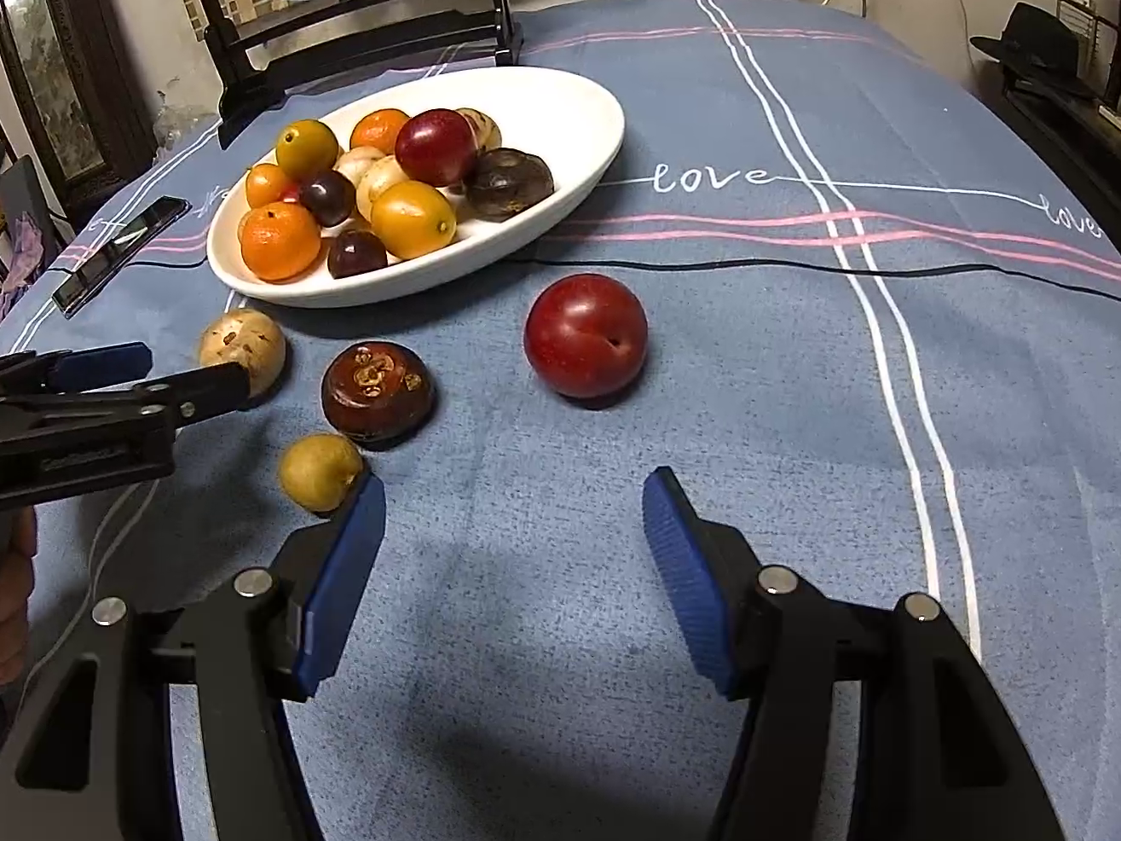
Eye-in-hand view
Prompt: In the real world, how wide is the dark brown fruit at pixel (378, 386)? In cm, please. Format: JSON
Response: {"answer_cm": 4.0}

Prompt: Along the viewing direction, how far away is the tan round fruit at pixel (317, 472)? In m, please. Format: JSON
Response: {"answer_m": 0.156}

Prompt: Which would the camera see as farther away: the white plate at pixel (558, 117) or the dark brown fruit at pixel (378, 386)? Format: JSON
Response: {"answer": "white plate"}

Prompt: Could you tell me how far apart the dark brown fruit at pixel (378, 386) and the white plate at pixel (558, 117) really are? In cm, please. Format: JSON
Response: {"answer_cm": 21.7}

